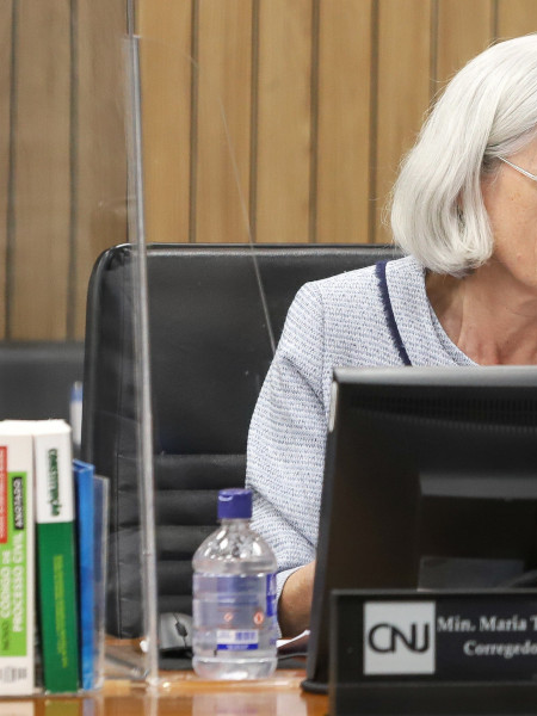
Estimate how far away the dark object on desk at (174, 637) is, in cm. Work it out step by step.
Endpoints: (174, 612), (174, 656)
Actual size ≈ 3.9 cm
Size in pixels = 656 - 612 = 44 px
Focal length ≈ 6570 px
Depth = focal length · actual size / size in pixels = 6570 · 3.9 / 44 = 582.3 cm
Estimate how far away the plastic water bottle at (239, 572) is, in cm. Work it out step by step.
Endpoints: (235, 487), (235, 679)
Actual size ≈ 16.6 cm
Size in pixels = 679 - 487 = 192 px
Depth = focal length · actual size / size in pixels = 6570 · 16.6 / 192 = 568.0 cm
